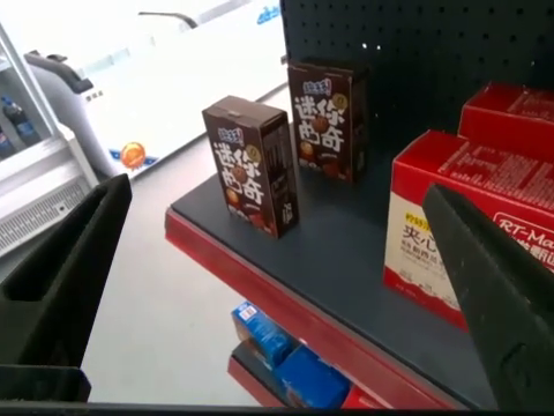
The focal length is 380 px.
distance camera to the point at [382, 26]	49 cm
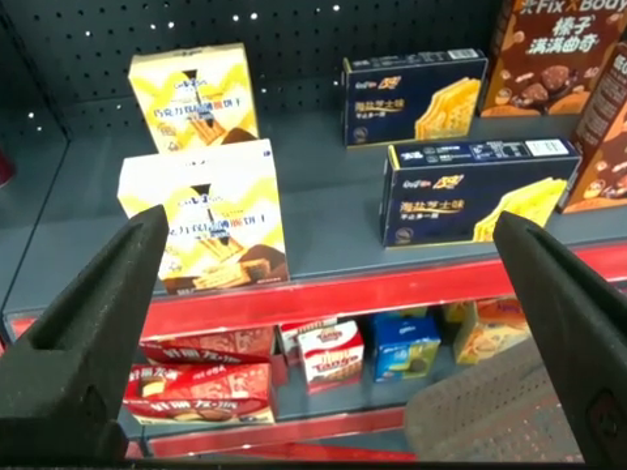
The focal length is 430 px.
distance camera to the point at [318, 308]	42 cm
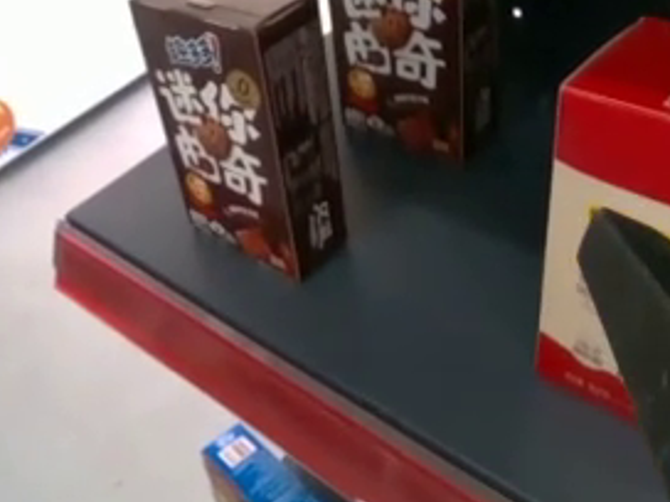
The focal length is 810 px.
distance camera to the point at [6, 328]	177 cm
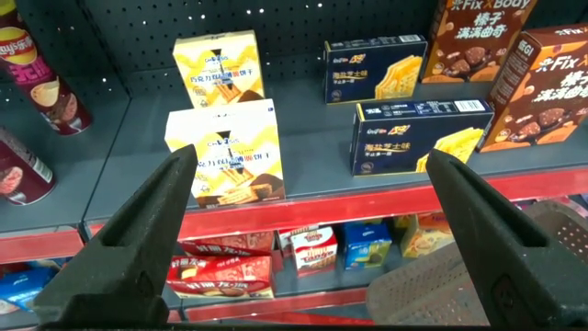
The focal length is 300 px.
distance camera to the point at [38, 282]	69 cm
